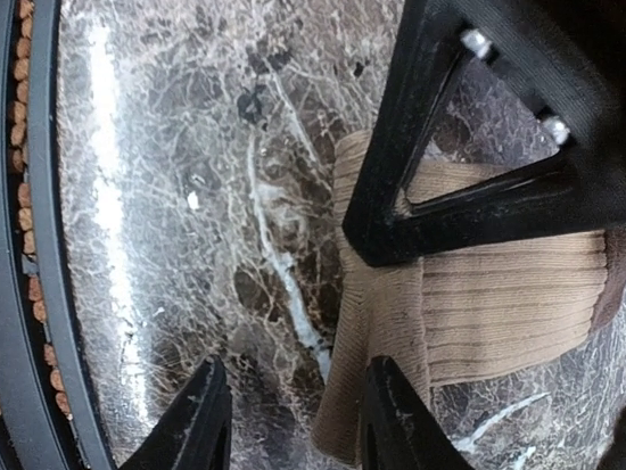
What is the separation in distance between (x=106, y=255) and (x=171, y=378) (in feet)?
0.141

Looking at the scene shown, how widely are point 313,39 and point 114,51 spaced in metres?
0.064

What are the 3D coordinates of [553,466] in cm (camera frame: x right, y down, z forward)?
(13.0, 12.1, 15.6)

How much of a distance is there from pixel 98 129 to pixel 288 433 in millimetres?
116

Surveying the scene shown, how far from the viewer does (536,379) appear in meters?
0.146

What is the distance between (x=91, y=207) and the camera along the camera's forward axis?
4.06 inches

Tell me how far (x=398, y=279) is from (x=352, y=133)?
47mm

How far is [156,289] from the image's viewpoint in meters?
0.109

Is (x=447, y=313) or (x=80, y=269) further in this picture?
(x=447, y=313)

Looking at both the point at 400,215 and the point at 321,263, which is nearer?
the point at 400,215

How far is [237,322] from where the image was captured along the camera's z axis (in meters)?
0.115

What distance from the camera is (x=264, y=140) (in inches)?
4.50

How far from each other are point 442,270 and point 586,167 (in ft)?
0.229

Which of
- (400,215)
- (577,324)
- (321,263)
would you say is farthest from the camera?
(577,324)

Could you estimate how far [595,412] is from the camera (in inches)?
6.34

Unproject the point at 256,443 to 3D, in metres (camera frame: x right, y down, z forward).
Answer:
(-0.018, 0.070, 0.118)

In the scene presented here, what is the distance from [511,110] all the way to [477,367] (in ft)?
0.323

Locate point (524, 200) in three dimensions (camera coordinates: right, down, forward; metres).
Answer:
(0.043, -0.007, 0.071)

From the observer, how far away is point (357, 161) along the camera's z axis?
11.3cm

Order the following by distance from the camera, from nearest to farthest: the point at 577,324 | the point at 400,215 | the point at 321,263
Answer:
the point at 400,215, the point at 321,263, the point at 577,324

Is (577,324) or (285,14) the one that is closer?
(285,14)

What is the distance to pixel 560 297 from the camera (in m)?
0.135

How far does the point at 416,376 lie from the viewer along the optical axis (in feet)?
0.338
